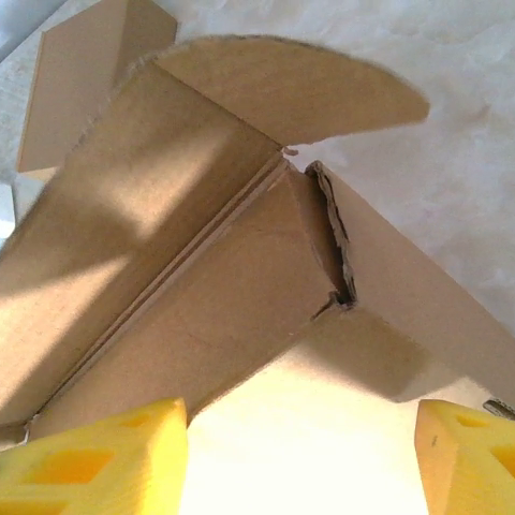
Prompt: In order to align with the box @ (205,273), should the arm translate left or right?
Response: Left

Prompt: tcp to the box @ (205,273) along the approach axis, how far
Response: Approx. 2.9 centimeters

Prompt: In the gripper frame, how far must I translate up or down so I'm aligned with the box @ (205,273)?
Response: 2.2 centimeters up

